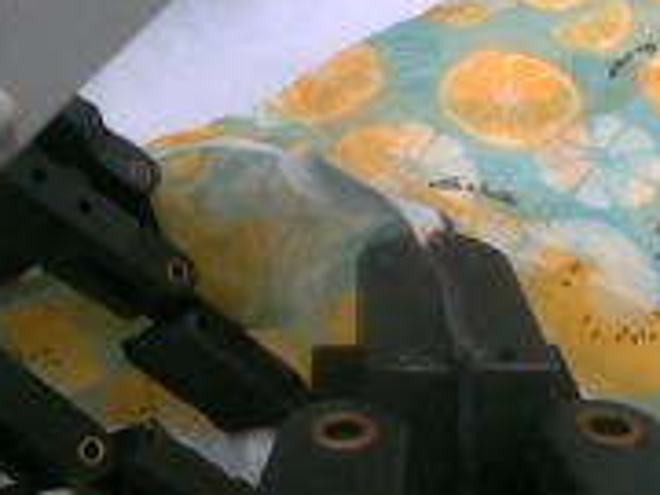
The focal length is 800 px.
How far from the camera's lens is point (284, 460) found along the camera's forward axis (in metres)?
0.067

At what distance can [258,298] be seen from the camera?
185 millimetres

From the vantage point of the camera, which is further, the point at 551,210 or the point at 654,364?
the point at 551,210

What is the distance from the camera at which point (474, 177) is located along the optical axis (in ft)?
0.880

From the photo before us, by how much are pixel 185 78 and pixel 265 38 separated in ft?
0.125

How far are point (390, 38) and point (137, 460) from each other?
0.214 metres

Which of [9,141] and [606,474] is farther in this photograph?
[9,141]

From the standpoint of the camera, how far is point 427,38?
31.1 centimetres

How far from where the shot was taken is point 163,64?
0.321 meters

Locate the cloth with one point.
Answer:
(368, 210)

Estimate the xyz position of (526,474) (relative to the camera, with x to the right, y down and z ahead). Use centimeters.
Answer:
(2.0, 2.3, 7.9)

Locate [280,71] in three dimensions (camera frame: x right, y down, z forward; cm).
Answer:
(-1.9, -6.9, 31.6)

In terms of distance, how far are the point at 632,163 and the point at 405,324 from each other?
204 millimetres

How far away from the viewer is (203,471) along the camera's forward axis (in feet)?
0.514

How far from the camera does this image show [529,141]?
0.913 feet

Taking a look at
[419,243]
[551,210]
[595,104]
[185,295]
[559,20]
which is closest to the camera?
[419,243]

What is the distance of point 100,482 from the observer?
0.491ft
